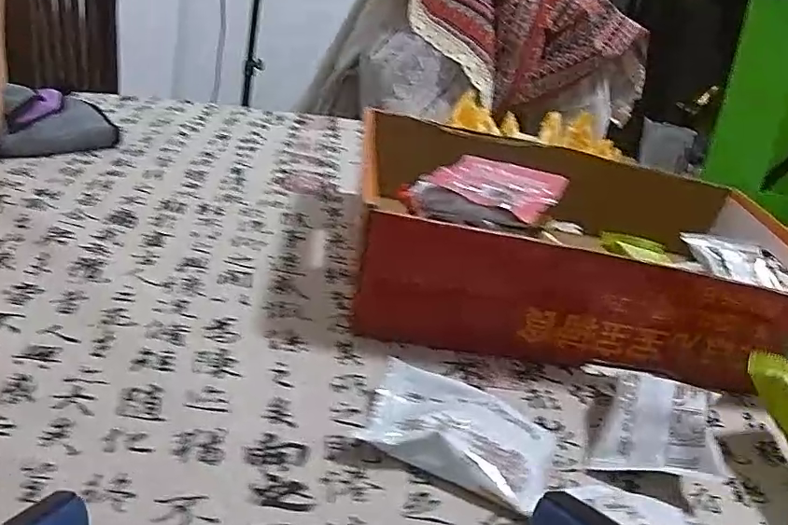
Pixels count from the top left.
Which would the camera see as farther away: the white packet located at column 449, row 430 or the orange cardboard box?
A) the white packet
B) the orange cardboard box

B

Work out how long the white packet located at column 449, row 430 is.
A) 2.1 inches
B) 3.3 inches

B

